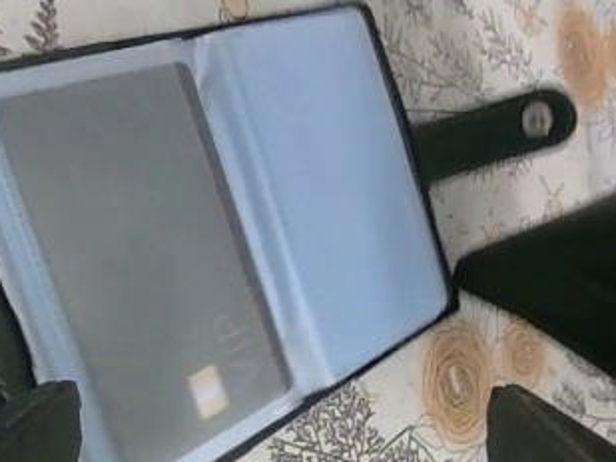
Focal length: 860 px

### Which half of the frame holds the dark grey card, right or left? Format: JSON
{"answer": "left"}

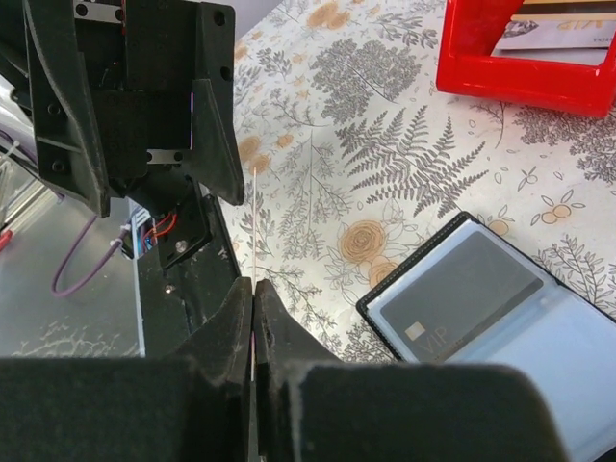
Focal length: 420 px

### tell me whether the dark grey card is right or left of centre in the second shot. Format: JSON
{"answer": "right"}

